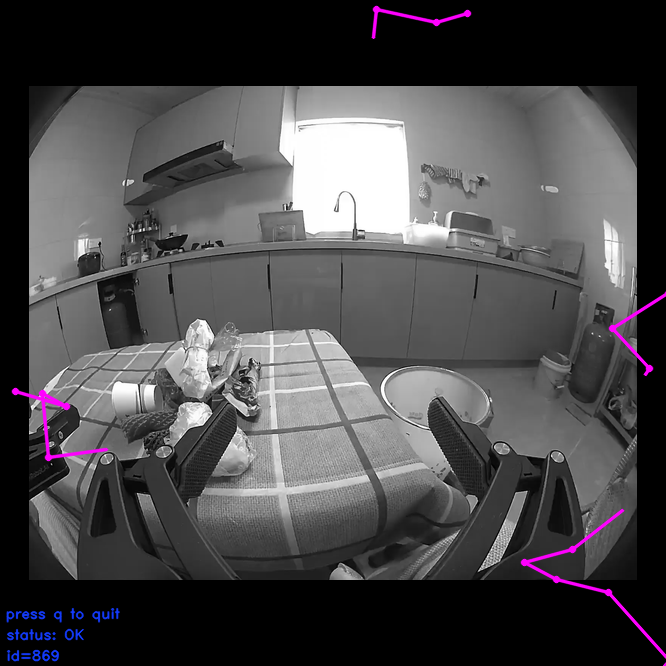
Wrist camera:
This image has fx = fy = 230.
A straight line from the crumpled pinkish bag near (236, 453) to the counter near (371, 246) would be 122 cm long.
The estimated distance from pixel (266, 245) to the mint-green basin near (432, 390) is 119 cm.
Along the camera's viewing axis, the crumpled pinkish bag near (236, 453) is 23 cm out.
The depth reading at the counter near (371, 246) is 122 cm.
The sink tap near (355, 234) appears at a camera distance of 160 cm.
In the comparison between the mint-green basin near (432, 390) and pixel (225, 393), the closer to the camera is pixel (225, 393).
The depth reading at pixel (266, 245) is 128 cm.
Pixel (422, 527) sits 21 cm from the camera.
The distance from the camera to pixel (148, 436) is 21 cm.
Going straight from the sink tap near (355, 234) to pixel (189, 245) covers 158 cm.
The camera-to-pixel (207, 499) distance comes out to 19 cm.
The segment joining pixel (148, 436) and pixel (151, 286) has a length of 179 cm.
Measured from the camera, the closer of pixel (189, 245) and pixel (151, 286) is pixel (151, 286).
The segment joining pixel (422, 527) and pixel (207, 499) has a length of 26 cm.
